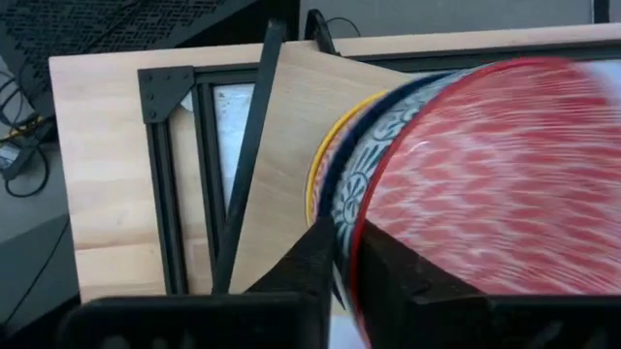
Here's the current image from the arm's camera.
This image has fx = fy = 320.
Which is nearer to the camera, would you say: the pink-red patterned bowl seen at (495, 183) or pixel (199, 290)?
the pink-red patterned bowl seen at (495, 183)
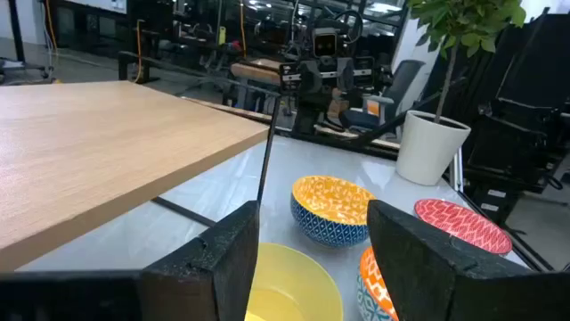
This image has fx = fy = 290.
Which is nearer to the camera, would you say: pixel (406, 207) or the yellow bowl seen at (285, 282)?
the yellow bowl seen at (285, 282)
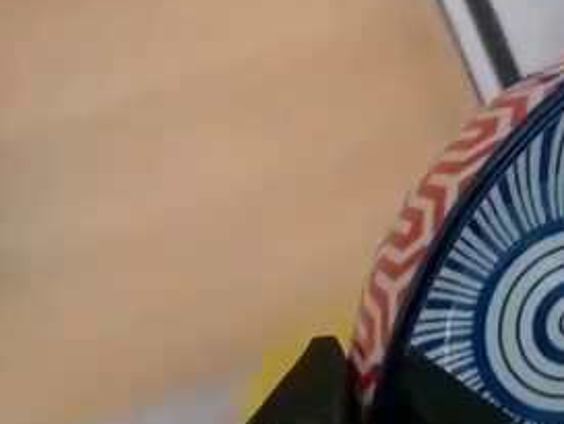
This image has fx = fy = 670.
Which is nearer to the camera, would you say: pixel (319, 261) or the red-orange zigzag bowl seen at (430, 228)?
the red-orange zigzag bowl seen at (430, 228)
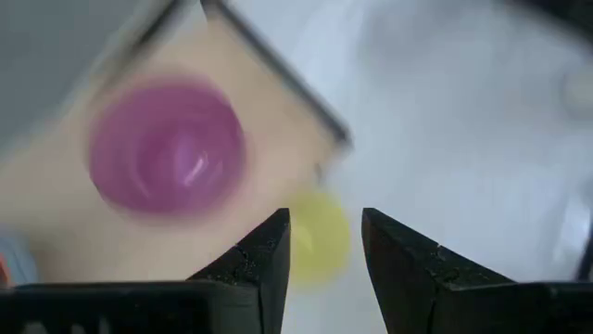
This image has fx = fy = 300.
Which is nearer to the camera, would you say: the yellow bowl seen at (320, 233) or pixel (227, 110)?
pixel (227, 110)
